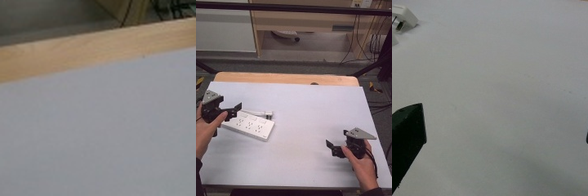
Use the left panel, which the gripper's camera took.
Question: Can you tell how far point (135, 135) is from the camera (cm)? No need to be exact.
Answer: 33 cm, roughly.

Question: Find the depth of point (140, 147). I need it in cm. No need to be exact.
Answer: Somewhere near 31 cm.

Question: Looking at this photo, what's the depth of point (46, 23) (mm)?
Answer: 1756 mm, roughly.

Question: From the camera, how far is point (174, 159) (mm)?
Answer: Approximately 307 mm.

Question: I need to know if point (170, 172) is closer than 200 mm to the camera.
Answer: No

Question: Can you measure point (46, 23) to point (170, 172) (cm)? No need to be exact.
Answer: My estimate is 154 cm.

